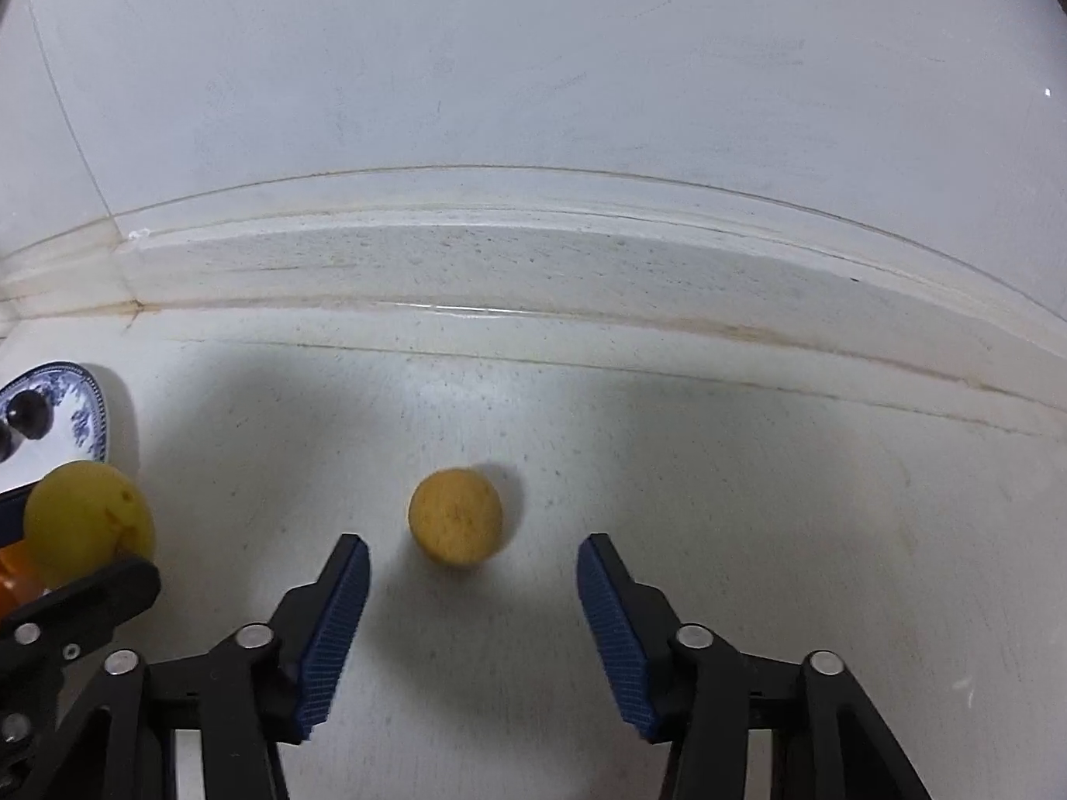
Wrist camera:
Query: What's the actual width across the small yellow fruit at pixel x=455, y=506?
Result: 2.7 cm.
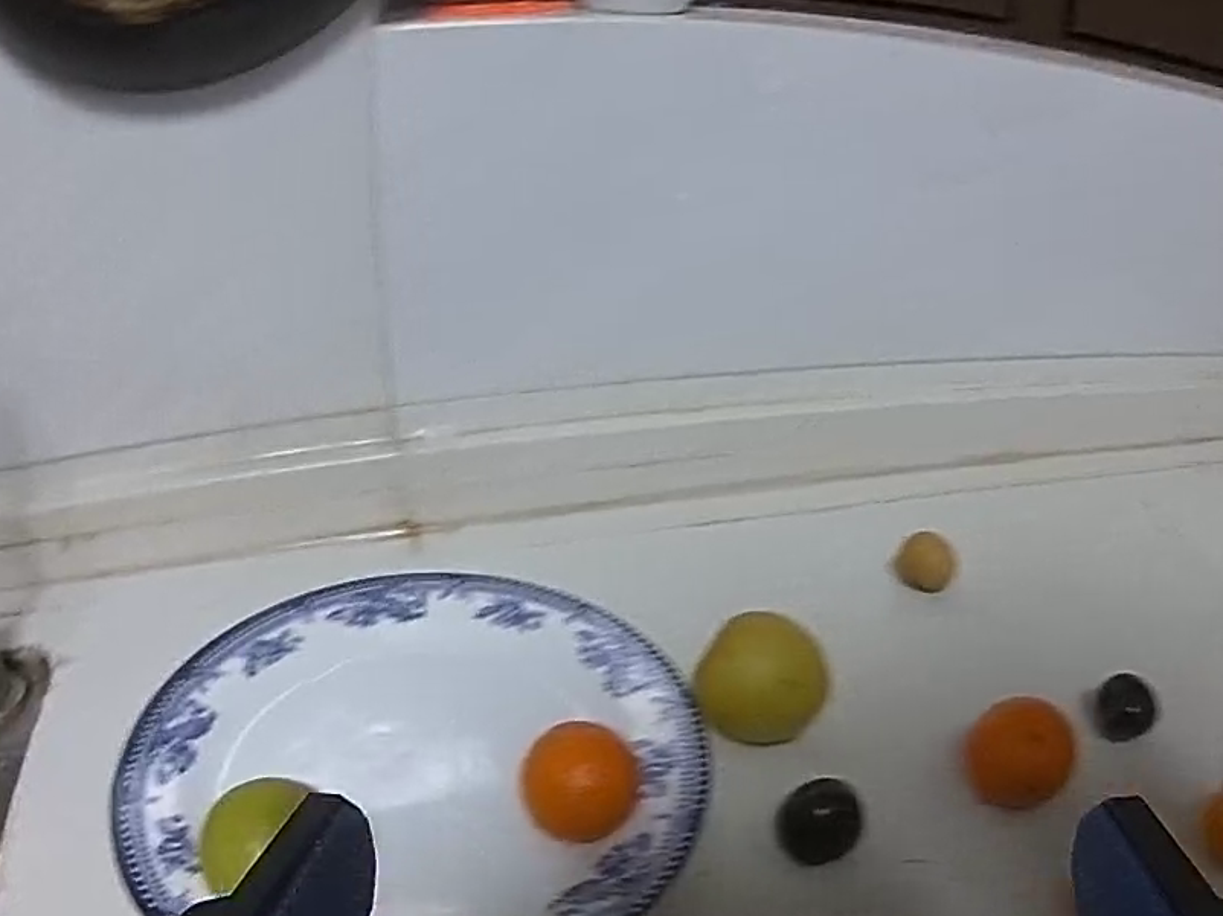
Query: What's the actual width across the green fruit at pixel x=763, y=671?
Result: 4.5 cm.
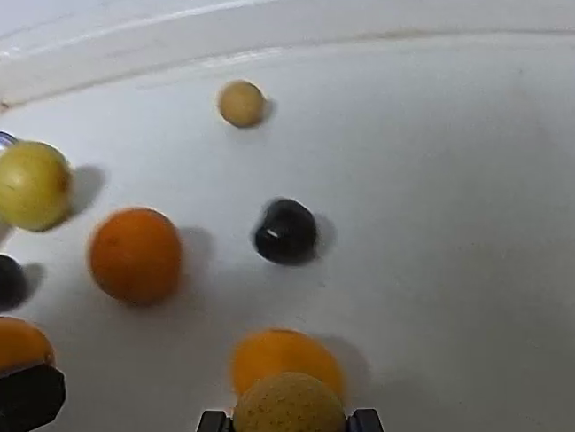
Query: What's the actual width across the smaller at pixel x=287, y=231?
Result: 2.4 cm.
